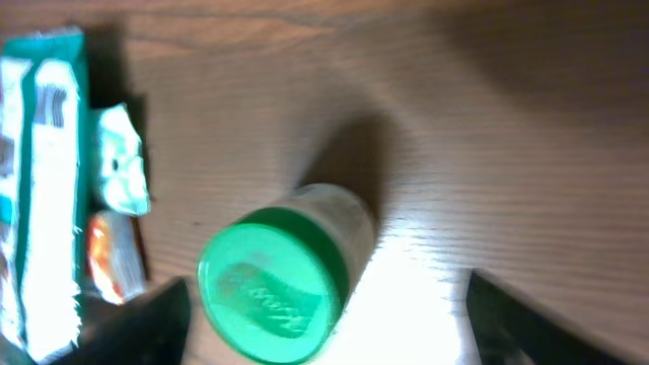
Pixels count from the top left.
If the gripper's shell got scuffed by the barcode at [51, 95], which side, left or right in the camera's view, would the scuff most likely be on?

left

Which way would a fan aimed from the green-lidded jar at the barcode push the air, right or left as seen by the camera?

left

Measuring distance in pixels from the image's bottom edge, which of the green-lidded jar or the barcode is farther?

the barcode

